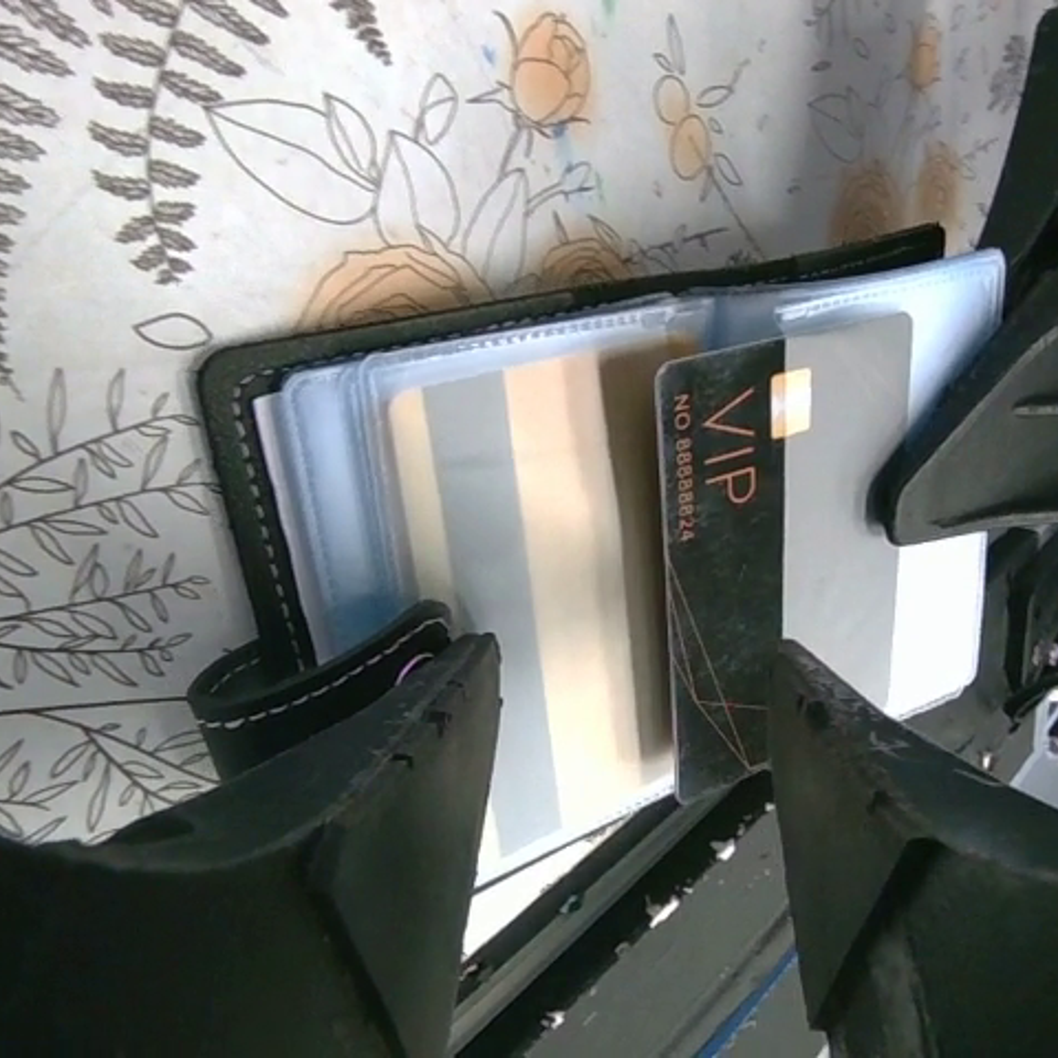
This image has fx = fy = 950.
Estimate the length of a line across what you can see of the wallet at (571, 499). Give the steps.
Physical span ≈ 9.6 cm
Edges: (536, 294), (625, 811)
Apparent span = √((625 - 536)² + (811 - 294)²) = 525 px
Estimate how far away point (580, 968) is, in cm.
21.8
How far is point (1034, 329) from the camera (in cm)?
17.7
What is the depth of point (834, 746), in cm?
9.7
